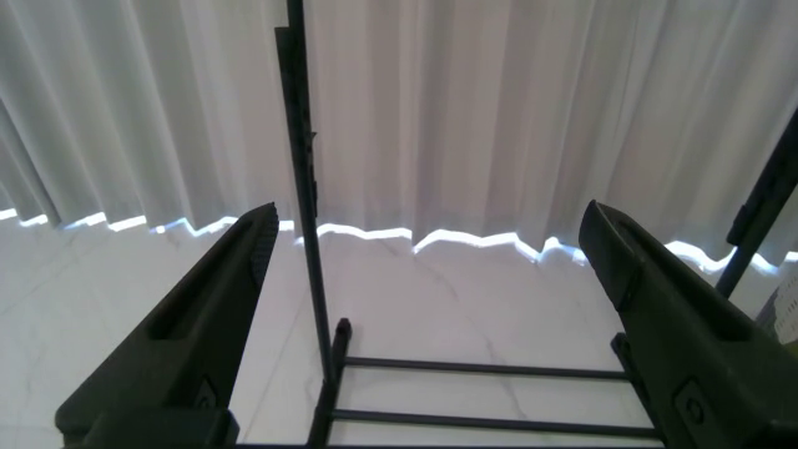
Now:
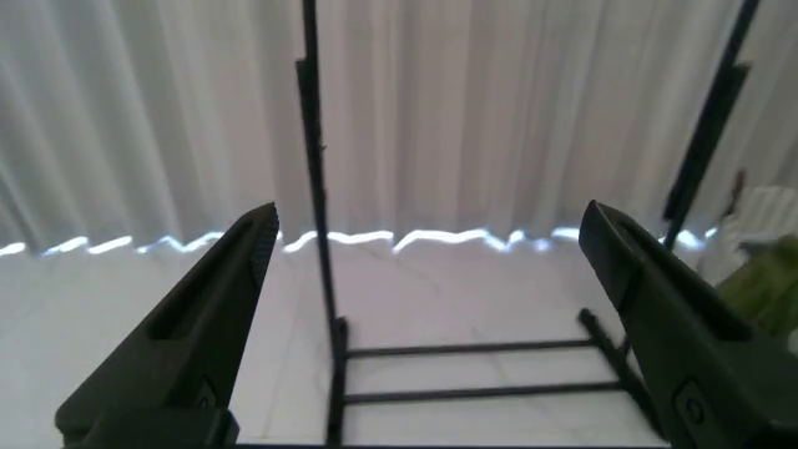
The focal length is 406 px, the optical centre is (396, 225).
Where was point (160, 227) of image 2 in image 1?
[175, 209]
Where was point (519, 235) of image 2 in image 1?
[554, 244]
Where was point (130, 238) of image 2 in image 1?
[145, 218]
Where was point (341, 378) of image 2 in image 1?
[332, 389]
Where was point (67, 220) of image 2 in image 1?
[88, 195]
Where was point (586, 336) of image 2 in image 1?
[620, 368]
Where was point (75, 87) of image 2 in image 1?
[94, 61]
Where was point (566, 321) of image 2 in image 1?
[598, 347]
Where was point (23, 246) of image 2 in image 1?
[46, 218]
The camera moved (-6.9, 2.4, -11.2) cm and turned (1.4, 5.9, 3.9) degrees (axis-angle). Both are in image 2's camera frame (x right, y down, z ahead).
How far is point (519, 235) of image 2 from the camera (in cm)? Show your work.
In image 1: (554, 244)
Lens distortion: small
Without the rotation = (554, 244) rotated by (-1.4, -5.9, -3.9) degrees = (509, 244)
Parallax in x = 509 - 519 = -10 px
Pixels from centre = 509 - 396 = 113 px
Depth = (focal length * move right - pixels from centre * move ahead) / parallax = (406 * (-6.9) - 113 * (-11.2)) / (-10) = (-2801.4 - (-1265.6)) / (-10) = -1535.8 / (-10) = 153.6 cm
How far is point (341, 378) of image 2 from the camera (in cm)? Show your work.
In image 1: (332, 389)
Lens distortion: small
Without the rotation = (332, 389) rotated by (-1.4, -5.9, -3.9) degrees = (300, 410)
Parallax in x = 300 - 341 = -41 px
Pixels from centre = 300 - 396 = -96 px
Depth = (focal length * move right - pixels from centre * move ahead) / parallax = (406 * (-6.9) - (-96) * (-11.2)) / (-41) = (-2801.4 - 1075.2) / (-41) = -3876.6 / (-41) = 94.6 cm
